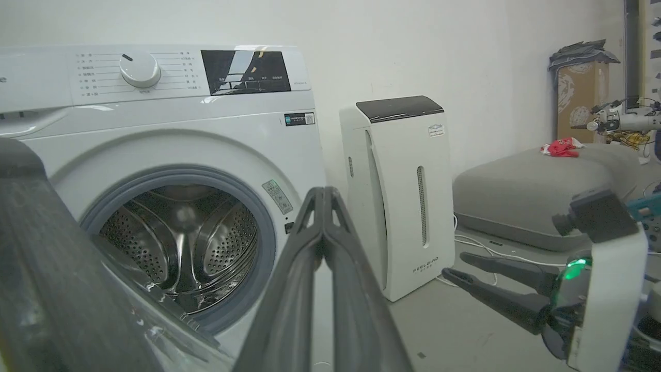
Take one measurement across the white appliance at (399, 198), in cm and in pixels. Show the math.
Real size ≈ 74.8 cm
Opposite edges: (391, 98), (408, 293)
Apparent size = √((408 - 391)² + (293 - 98)²) = 196 px
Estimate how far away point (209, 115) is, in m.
0.445
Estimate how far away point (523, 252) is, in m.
1.072
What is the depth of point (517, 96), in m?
1.619
